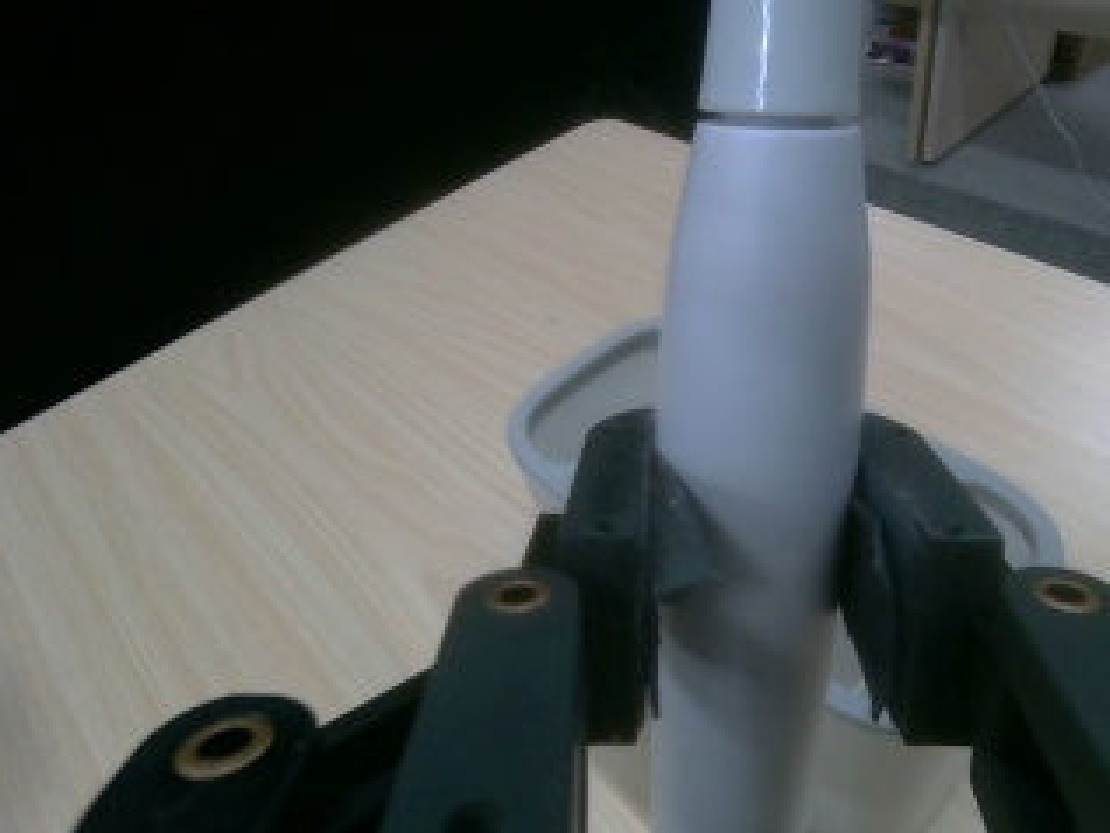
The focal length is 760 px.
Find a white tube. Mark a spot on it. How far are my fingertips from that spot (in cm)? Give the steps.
Where the fingertips would meet: pixel (734, 478), depth ≈ 11.2 cm
White tube: pixel (765, 292), depth ≈ 8.0 cm
Ahead = object depth − fingertip depth = 8.0 − 11.2 = -3.2 cm
Right of the fingertips ≈ 0.1 cm
Down from the fingertips ≈ -2.2 cm
Total distance = √(ahead² + right² + down²) = √((-3.2)² + 0.1² + (-2.2)²) = 3.9 cm
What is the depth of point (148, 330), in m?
0.58
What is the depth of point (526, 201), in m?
0.54
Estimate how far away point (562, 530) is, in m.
0.07
